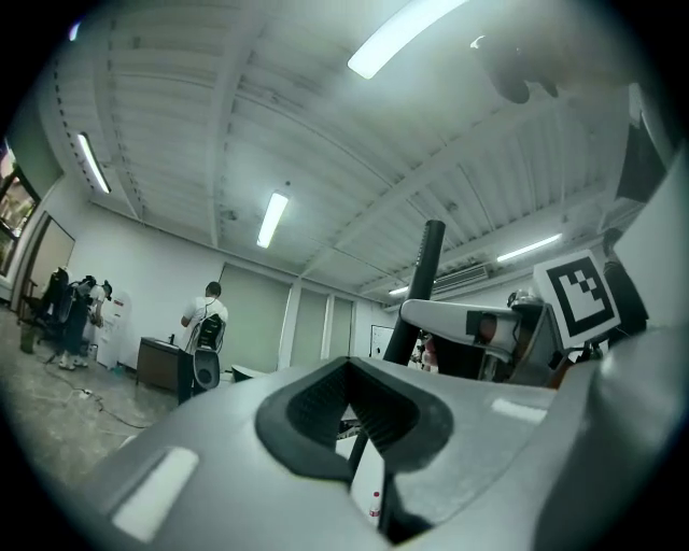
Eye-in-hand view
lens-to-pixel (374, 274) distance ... 3.9 meters.
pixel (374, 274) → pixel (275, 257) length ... 2.4 meters.
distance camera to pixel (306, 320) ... 3.8 meters.
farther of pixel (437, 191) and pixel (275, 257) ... Pixel (275, 257).
